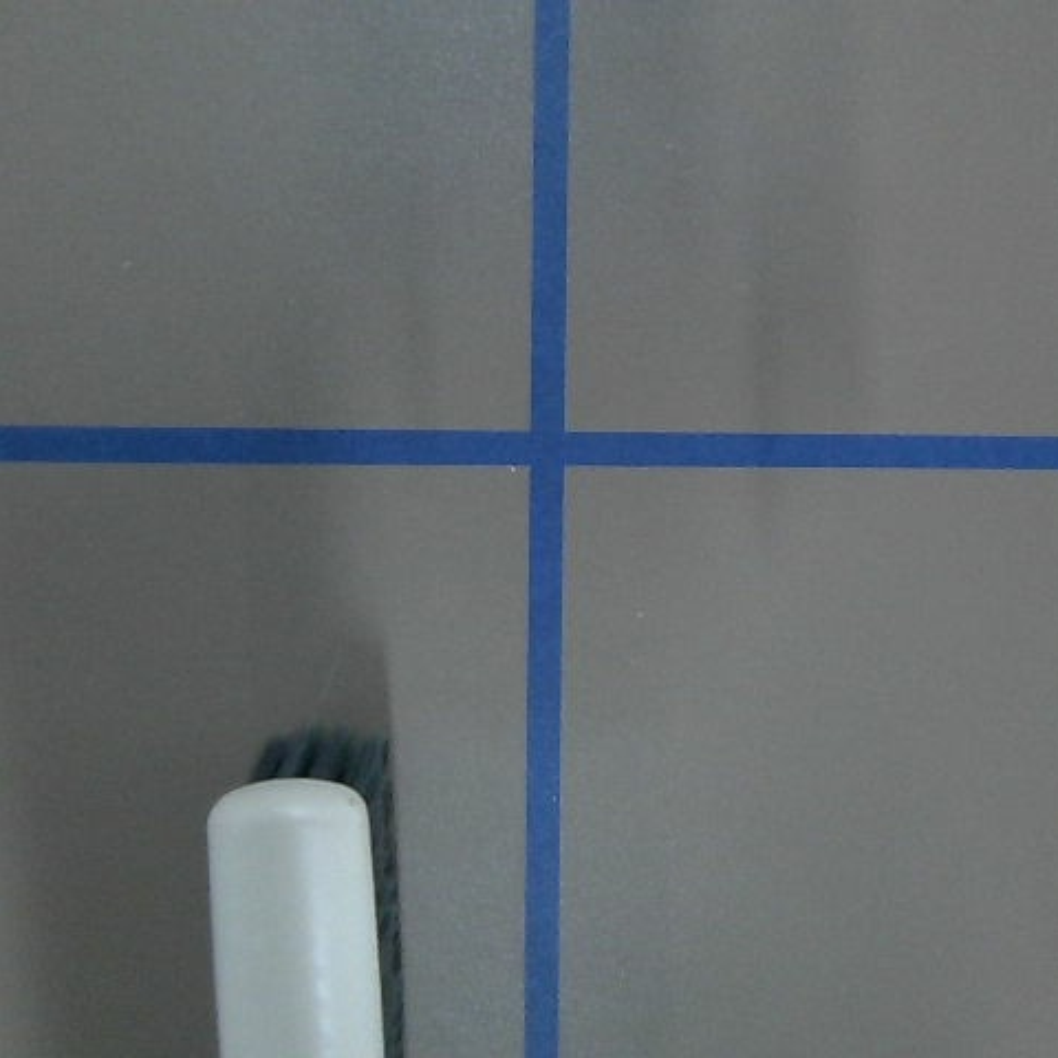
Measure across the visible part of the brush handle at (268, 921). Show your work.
Physical size ≈ 3.7 cm
Edges: (211, 925), (374, 915)
Size in pixels = √((374 - 211)² + (925 - 915)²) = 163 px
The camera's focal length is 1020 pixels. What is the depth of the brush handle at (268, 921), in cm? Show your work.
Distance from the camera = focal length · physical size / size in pixels = 1020 · 3.7 / 163 = 23.2 cm
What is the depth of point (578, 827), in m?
0.300
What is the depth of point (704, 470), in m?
0.298
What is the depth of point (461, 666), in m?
0.295
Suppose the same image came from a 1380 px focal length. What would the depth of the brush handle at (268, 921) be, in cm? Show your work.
Distance from the camera = focal length · physical size / size in pixels = 1380 · 3.7 / 163 = 31.3 cm
